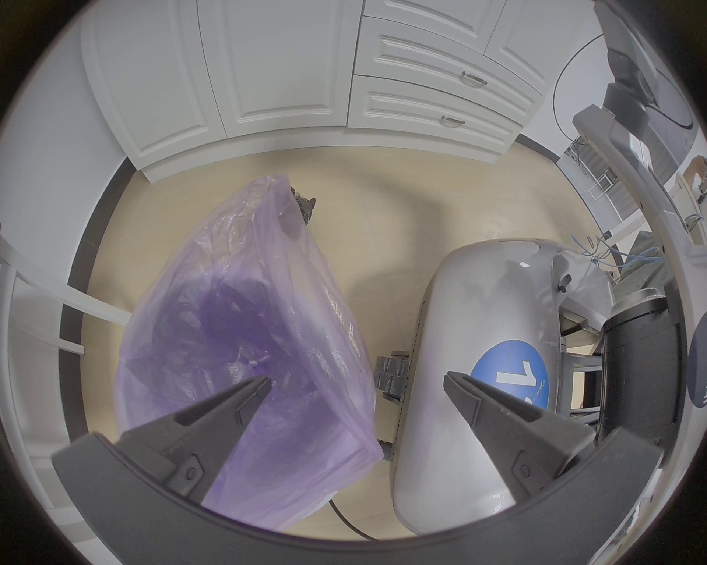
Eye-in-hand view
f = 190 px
Q1. what's the real distance the spot at pixel (379, 206) to the spot at pixel (494, 282)
a: 158.0 centimeters
b: 64.9 centimeters
c: 101.3 centimeters
d: 41.6 centimeters
A1. d

Q2. Is the spot at pixel (487, 131) nearer the camera than the spot at pixel (494, 282) is?
a: Yes
b: No
A2. b

Q3. In this picture, how far from the camera is the spot at pixel (252, 170)?
a: 25.0 centimeters
b: 52.4 centimeters
A3. b

Q4. What is the Euclidean distance between the spot at pixel (422, 269) and the spot at pixel (252, 170)?
a: 130.1 centimeters
b: 13.1 centimeters
c: 28.2 centimeters
d: 60.6 centimeters
A4. d

Q5. Find the depth of the spot at pixel (305, 145).
a: 107.4 centimeters
b: 17.2 centimeters
c: 58.3 centimeters
d: 31.6 centimeters
A5. c

Q6. Less than 110 centimeters from the camera: is that where the spot at pixel (379, 206) is?
a: No
b: Yes
A6. b

Q7. Let me check the distance from the spot at pixel (401, 299) to the spot at pixel (487, 131).
a: 146.3 centimeters
b: 81.9 centimeters
c: 45.8 centimeters
A7. b

